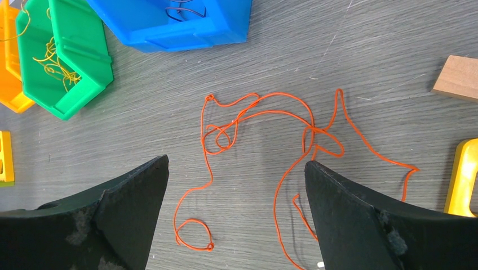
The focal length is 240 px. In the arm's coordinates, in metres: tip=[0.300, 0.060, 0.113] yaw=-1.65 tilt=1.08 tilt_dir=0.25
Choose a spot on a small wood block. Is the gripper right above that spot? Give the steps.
Small wood block: at (457, 81)
Where the gripper would land: (291, 163)
Error right in the picture ≈ 0.125 m
Error up in the picture ≈ 0.056 m
Picture right, in the arm's axes = (cos(yaw), sin(yaw)) = (cos(-1.65), sin(-1.65)) = (-0.079, -0.997)
Picture up, in the arm's axes = (-sin(yaw), cos(yaw)) = (0.997, -0.079)
Move = error right × picture right + error up × picture up = 0.125 × (-0.079, -0.997) + 0.056 × (0.997, -0.079) = (0.046, -0.129) m
New position = tip + move = (0.300, 0.060) + (0.046, -0.129) = (0.346, -0.069) m
Length of the move = √(0.046² + (-0.129)²) = 0.137 m
Lined up (within 0.02 m)? 0.137 ≥ 0.02, so no
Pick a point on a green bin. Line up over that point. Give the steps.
Green bin: at (74, 26)
Where the gripper would land: (291, 163)
Error right in the picture ≈ -0.300 m
Error up in the picture ≈ 0.197 m
Picture right, in the arm's axes = (cos(yaw), sin(yaw)) = (cos(-1.65), sin(-1.65)) = (-0.079, -0.997)
Picture up, in the arm's axes = (-sin(yaw), cos(yaw)) = (0.997, -0.079)
Move = error right × picture right + error up × picture up = -0.300 × (-0.079, -0.997) + 0.197 × (0.997, -0.079) = (0.220, 0.284) m
New position = tip + move = (0.300, 0.060) + (0.220, 0.284) = (0.520, 0.344) m
Length of the move = √(0.220² + 0.284²) = 0.359 m
Lined up to begin with (within 0.02 m)? 0.359 ≥ 0.02, so no
